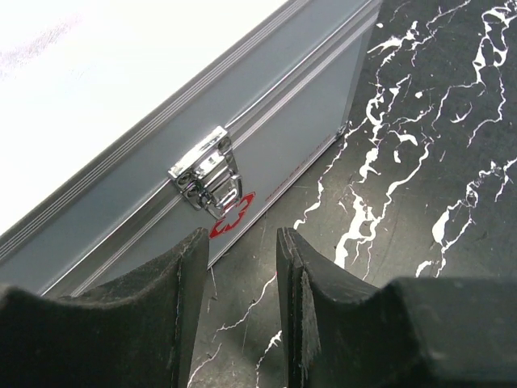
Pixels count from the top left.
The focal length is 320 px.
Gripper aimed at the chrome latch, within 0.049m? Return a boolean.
true
